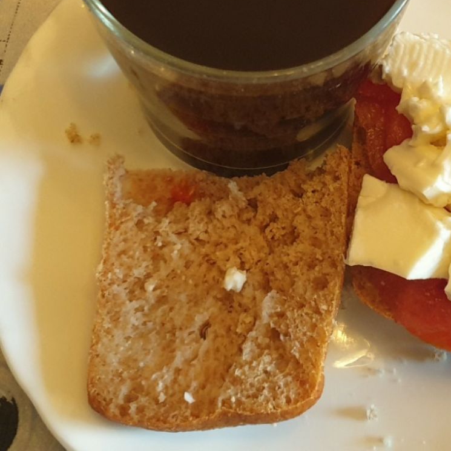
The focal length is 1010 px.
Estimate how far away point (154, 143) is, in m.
0.299
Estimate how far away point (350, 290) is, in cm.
28.4
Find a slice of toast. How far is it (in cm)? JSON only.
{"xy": [189, 302], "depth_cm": 27.4}
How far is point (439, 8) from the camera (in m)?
0.319
